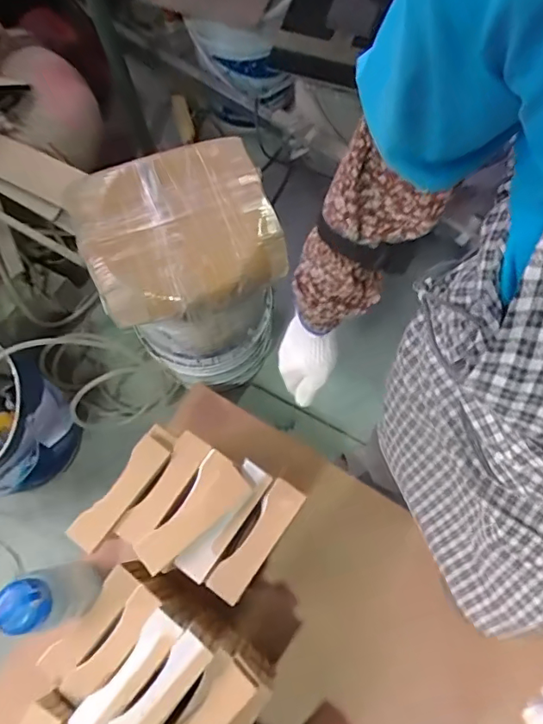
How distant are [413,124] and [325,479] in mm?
814

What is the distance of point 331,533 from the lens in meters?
1.015

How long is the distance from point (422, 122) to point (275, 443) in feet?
2.734

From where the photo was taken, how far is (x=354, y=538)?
102.3cm

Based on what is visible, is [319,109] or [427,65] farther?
[319,109]

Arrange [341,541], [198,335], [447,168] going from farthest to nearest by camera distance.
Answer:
[341,541] > [198,335] > [447,168]

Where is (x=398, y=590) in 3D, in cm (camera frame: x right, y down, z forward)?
(24.9, 44.8, 102.4)

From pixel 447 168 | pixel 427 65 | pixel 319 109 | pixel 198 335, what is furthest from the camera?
pixel 319 109

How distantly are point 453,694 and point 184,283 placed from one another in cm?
89.1

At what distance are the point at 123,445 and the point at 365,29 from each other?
1.016 m

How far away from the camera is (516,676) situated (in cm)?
97.8

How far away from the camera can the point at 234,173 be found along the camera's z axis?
839 mm

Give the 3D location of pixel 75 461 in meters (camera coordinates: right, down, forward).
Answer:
(-0.441, 0.224, 1.176)

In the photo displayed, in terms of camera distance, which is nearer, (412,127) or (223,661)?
(412,127)

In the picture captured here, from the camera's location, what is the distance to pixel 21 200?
0.959m

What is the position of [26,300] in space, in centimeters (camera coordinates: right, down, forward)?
(-51.9, -13.0, 110.8)

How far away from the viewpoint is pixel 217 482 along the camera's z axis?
82.5 cm

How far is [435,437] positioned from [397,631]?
22.11 inches

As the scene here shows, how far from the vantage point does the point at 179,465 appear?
0.844 m

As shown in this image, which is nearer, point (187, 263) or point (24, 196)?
point (187, 263)

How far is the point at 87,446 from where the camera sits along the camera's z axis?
1.165m

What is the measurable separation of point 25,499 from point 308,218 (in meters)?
1.069

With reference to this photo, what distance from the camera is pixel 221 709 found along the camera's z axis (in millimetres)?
751
